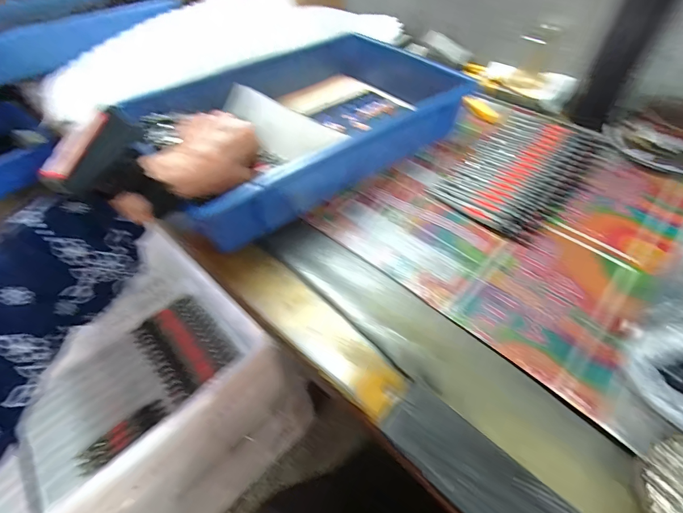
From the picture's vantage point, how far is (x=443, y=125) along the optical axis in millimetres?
488

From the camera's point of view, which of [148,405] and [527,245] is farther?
[148,405]

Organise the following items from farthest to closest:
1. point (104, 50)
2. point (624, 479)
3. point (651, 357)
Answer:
point (104, 50), point (651, 357), point (624, 479)

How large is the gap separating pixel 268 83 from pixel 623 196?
54.0 centimetres

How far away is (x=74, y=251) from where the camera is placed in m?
0.240

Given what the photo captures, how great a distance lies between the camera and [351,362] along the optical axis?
11.25 inches

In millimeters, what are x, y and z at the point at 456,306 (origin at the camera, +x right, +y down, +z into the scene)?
(110, 48, 319)

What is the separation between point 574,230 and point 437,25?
485 mm

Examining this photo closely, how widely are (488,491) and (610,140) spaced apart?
1.641 feet

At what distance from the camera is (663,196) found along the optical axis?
41.3cm

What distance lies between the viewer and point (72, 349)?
595mm

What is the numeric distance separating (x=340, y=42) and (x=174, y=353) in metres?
0.639

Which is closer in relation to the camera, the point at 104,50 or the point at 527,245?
the point at 527,245

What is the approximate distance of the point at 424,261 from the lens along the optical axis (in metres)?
0.355

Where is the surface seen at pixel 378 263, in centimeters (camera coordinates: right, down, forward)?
(3.9, 0.7, 35.3)

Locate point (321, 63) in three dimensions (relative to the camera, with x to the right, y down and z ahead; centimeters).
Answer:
(-3.5, -34.6, 60.0)

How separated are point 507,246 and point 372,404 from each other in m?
0.225

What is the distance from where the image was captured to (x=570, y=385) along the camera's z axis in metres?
0.270

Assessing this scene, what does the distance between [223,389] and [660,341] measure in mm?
413

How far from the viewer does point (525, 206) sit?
39.3 centimetres

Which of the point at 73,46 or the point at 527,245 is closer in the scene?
the point at 527,245

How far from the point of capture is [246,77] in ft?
1.736

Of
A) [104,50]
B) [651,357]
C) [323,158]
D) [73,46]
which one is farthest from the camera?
[73,46]
